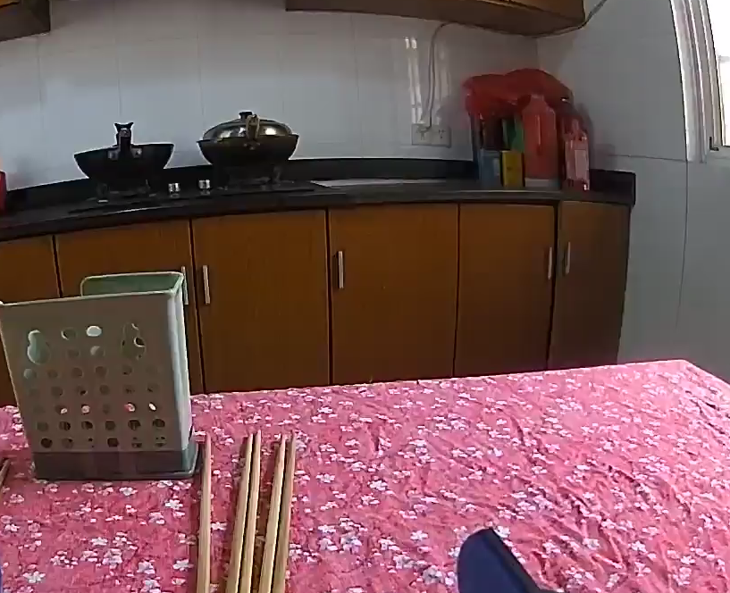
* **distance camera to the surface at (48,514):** 1 ft
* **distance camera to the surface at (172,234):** 5 ft
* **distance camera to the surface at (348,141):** 7 ft
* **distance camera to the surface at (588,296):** 6 ft
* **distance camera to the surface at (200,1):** 6 ft
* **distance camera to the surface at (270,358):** 5 ft
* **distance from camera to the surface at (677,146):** 5 ft
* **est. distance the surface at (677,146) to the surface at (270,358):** 5 ft
